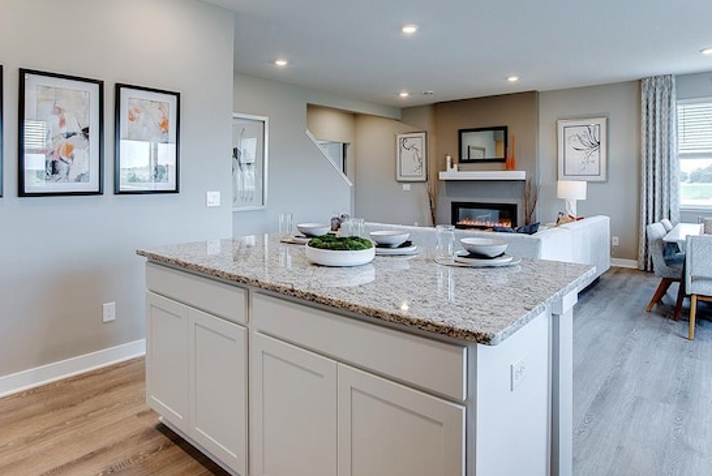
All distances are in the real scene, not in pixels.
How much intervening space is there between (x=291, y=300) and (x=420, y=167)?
739 cm

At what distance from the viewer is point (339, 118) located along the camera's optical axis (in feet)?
29.4

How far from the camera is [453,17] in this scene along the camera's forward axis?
399 cm

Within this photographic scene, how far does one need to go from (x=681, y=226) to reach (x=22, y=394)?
20.1 feet

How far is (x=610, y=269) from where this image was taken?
22.3 feet

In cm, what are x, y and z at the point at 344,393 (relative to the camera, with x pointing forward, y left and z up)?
(142, 3, -45)

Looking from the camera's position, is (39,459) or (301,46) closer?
(39,459)

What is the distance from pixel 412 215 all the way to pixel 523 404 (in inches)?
299

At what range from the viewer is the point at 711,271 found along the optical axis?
3.73 m

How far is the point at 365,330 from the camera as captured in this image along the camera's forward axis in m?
1.35

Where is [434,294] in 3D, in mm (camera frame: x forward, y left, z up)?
(1462, -236, -168)

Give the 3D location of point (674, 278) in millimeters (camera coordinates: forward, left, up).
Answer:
(4403, -2859, -363)

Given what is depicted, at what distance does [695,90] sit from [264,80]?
5.51 metres

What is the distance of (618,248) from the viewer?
22.9 feet

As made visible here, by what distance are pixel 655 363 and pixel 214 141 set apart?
3481 millimetres

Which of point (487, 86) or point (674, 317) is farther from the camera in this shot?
point (487, 86)

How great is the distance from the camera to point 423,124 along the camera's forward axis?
28.3ft

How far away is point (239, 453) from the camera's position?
1.83m

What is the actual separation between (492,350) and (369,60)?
4.75m

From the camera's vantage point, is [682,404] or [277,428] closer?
[277,428]

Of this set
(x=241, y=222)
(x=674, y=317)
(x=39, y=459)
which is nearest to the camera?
(x=39, y=459)

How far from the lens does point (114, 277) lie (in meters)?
3.16

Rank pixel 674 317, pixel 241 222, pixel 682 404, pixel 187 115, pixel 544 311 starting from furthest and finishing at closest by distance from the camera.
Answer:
pixel 241 222, pixel 674 317, pixel 187 115, pixel 682 404, pixel 544 311
